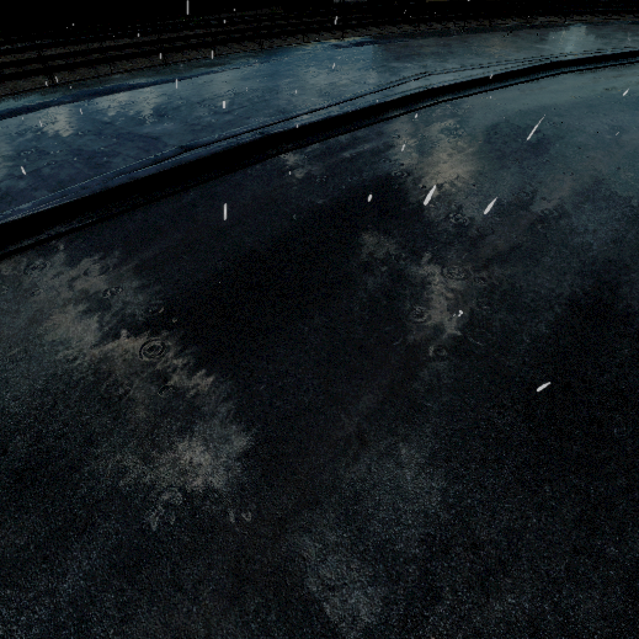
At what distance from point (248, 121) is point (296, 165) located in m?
2.20

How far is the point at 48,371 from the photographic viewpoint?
4.07 meters

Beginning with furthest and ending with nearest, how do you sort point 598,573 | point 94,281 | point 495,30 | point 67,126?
1. point 495,30
2. point 67,126
3. point 94,281
4. point 598,573

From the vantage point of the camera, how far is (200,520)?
9.54 feet

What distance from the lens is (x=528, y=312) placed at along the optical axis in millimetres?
4209

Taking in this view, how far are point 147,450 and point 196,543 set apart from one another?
0.92 m

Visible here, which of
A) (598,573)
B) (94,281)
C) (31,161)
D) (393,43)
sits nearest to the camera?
(598,573)

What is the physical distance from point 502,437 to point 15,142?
1031 centimetres

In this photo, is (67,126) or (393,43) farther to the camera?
(393,43)

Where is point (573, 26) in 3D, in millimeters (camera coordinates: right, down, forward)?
(12296, -14173, 18126)

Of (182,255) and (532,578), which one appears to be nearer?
(532,578)

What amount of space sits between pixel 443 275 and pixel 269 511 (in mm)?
3304

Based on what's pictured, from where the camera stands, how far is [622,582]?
7.85 ft

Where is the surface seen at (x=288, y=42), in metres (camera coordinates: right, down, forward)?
(-1.26, -11.79, 16.76)

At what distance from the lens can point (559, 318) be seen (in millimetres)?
4108

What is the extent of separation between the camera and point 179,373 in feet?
12.9

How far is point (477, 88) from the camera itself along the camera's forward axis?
10741 mm

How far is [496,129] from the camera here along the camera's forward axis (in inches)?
331

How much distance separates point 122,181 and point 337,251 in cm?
394

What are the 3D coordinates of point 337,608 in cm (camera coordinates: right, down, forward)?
(12, 179, 245)

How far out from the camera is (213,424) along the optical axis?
3485 mm

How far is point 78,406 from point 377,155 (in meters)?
6.52

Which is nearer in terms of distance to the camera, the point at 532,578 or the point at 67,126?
the point at 532,578
